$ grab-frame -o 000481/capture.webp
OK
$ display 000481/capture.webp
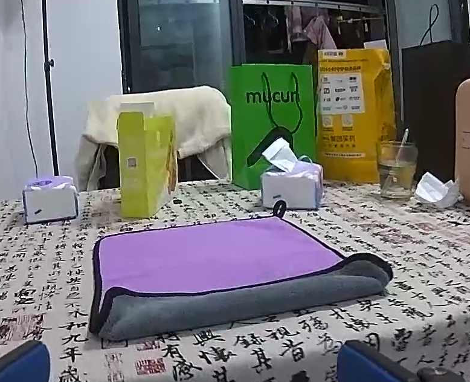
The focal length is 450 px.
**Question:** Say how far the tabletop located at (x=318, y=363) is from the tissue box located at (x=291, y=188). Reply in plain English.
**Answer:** They're about 18.0 inches apart.

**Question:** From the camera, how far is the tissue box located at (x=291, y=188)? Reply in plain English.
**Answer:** Close to 30.3 inches.

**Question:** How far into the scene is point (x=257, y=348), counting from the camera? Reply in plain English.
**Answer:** It's about 13.4 inches away.

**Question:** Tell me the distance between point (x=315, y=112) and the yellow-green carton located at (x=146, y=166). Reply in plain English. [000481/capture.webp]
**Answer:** I'd say 16.9 inches.

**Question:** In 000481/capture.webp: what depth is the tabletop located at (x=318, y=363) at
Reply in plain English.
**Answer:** Its depth is about 13.2 inches.

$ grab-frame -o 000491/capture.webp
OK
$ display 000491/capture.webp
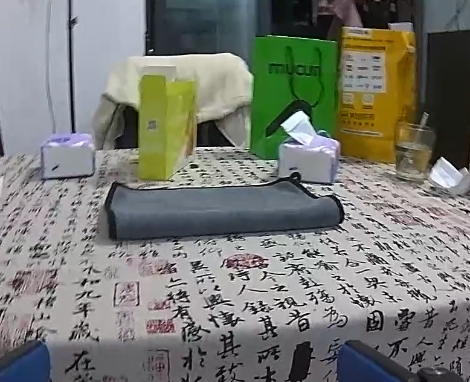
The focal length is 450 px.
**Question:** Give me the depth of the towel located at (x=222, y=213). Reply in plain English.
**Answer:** Roughly 21.0 inches from the viewpoint.

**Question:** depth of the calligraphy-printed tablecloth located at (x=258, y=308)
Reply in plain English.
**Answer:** The calligraphy-printed tablecloth located at (x=258, y=308) sits about 14.4 inches away.

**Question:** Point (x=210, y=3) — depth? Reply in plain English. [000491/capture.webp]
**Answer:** Close to 93.0 inches.

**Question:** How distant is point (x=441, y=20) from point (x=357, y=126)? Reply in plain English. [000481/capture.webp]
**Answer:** My estimate is 93.3 inches.

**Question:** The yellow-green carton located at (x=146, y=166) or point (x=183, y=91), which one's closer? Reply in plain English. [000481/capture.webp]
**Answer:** The closer one is the yellow-green carton located at (x=146, y=166).

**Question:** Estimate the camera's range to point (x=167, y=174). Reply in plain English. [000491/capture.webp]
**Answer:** Estimated at 30.5 inches.

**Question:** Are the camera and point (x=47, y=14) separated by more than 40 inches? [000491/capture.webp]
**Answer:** yes

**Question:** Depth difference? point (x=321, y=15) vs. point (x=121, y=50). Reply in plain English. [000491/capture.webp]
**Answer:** About 47.6 inches.

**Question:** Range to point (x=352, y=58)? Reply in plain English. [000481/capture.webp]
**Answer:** Its depth is about 37.6 inches.

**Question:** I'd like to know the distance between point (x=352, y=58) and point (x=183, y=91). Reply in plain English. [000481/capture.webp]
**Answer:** Roughly 36.4 inches in a straight line.

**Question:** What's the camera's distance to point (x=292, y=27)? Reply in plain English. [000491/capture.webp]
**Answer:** It's roughly 132.8 inches from the lens.

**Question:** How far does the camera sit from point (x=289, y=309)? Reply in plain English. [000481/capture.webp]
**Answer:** 15.8 inches from the camera.

